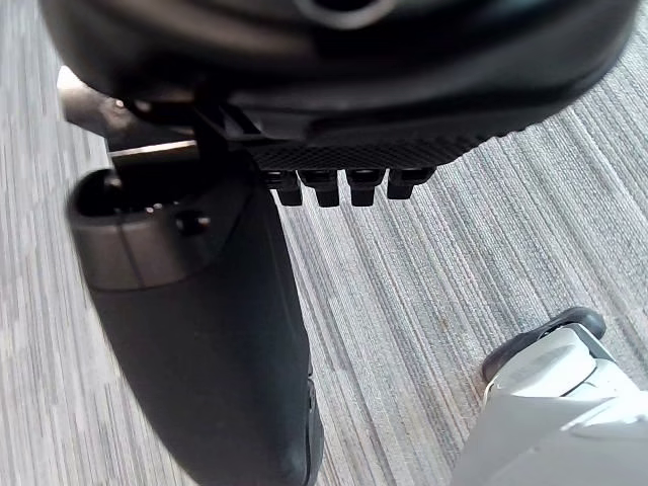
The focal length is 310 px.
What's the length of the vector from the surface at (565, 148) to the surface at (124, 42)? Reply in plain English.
25 inches or so.
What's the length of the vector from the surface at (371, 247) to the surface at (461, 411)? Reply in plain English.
12 inches or so.
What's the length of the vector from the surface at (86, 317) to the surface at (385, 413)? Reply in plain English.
30 inches or so.
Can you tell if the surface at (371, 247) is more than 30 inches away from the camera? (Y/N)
N
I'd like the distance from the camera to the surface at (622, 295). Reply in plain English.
Somewhere near 18 inches.
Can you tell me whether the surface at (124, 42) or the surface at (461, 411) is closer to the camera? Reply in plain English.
The surface at (124, 42), it seems.
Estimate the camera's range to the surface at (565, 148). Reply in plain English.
19 inches from the camera.
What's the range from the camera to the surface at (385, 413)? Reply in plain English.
Estimated at 21 inches.
